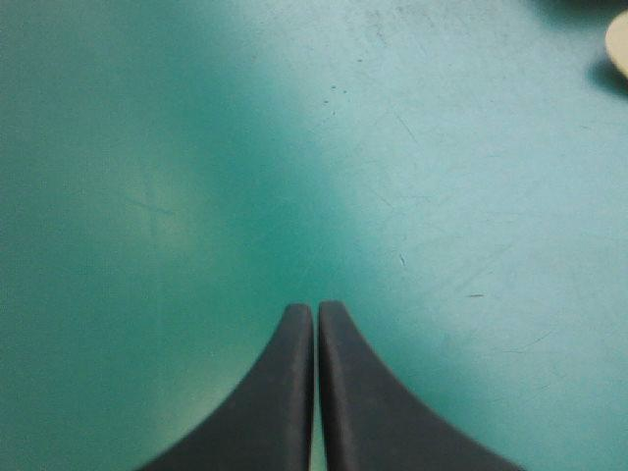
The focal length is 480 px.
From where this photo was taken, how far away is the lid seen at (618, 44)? 31.9 centimetres.
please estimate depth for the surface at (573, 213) 31.6 centimetres.
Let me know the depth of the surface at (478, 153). 34.2 centimetres.
